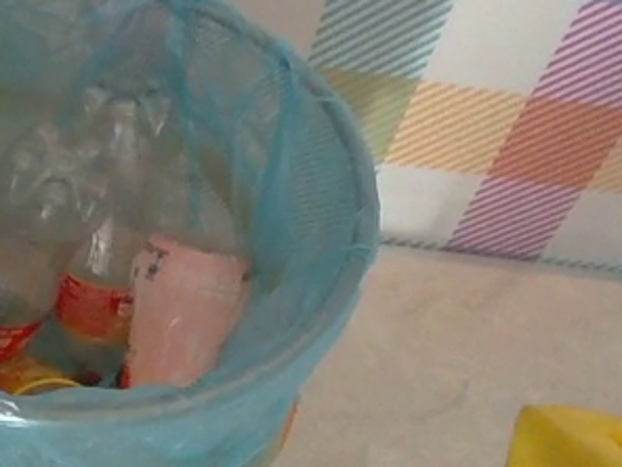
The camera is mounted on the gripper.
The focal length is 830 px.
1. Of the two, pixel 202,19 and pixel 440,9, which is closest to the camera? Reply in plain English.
Pixel 202,19 is in front.
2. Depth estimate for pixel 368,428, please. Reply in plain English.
Pixel 368,428 sits about 62.3 centimetres away.
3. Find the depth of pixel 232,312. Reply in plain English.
It's 45.2 centimetres away.
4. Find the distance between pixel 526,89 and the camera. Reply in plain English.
Its depth is about 65.3 centimetres.
